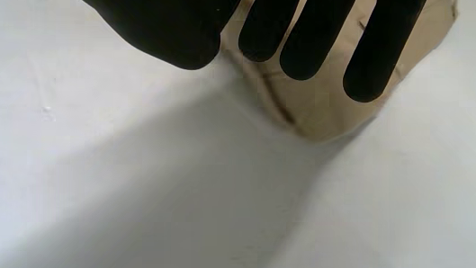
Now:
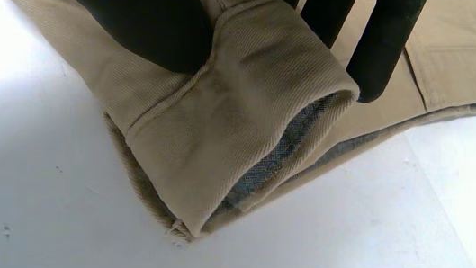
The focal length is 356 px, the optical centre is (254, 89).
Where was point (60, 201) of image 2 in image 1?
out of view
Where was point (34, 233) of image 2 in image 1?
out of view
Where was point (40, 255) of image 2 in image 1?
out of view
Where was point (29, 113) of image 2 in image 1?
out of view
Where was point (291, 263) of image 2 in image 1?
out of view
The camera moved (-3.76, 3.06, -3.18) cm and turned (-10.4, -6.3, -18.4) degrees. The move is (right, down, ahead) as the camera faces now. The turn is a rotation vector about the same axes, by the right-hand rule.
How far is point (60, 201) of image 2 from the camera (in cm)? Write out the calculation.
Same point in image 1: out of view, so can't triangulate
Estimated depth ≈ 11.1 cm
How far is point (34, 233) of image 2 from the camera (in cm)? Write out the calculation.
Same point in image 1: out of view, so can't triangulate
Estimated depth ≈ 10.5 cm
